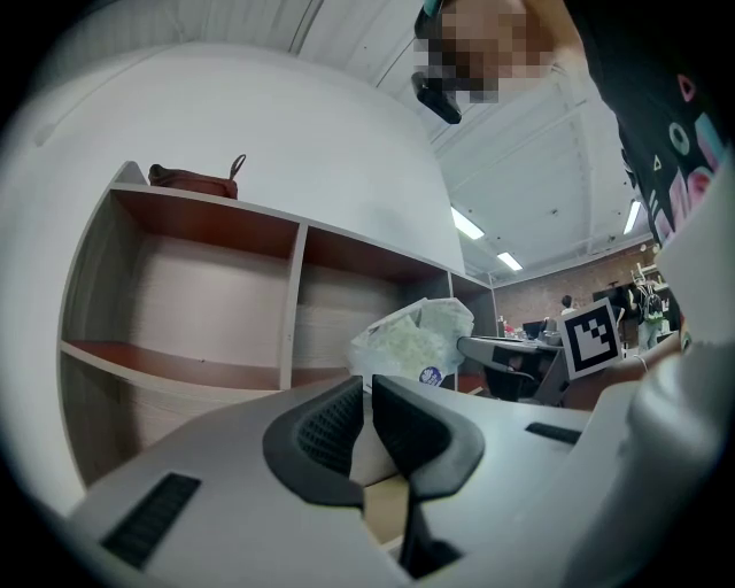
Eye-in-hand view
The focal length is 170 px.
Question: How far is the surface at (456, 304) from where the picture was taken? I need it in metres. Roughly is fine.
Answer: Approximately 0.22 m.

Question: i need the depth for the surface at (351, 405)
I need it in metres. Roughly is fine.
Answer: Approximately 0.09 m.

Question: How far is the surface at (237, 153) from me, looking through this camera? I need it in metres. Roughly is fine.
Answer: Approximately 0.28 m.

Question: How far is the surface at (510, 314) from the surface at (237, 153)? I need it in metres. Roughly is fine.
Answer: Approximately 5.97 m.

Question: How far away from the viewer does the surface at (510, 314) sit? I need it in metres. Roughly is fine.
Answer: Approximately 4.19 m.

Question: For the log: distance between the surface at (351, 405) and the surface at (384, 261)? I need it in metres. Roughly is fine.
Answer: Approximately 0.27 m.

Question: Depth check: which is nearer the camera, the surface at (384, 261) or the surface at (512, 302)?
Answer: The surface at (384, 261).

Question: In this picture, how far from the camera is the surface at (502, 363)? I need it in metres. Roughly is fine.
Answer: Approximately 0.17 m.

